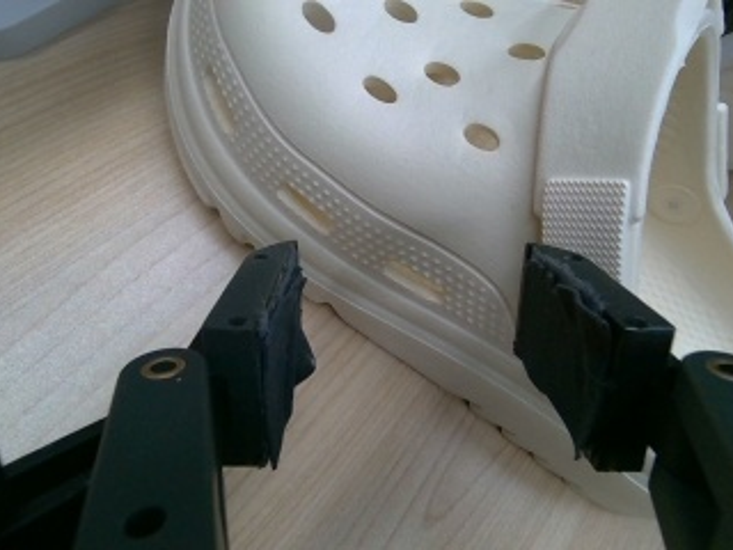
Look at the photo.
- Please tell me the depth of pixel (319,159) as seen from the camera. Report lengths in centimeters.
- I'd estimate 13.2 cm.
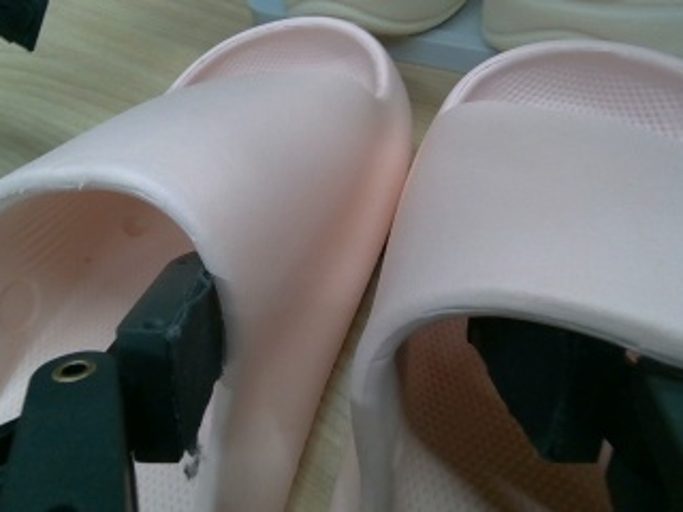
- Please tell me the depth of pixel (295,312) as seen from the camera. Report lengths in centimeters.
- I'd estimate 10.7 cm.
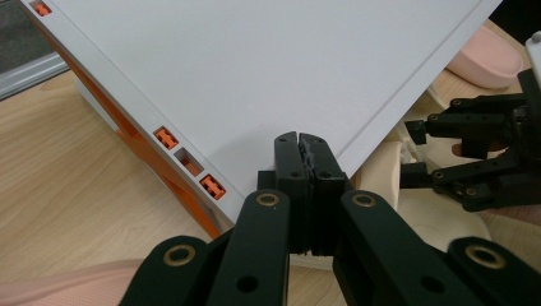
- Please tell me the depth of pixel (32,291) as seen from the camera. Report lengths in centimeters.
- I'd estimate 21.9 cm.
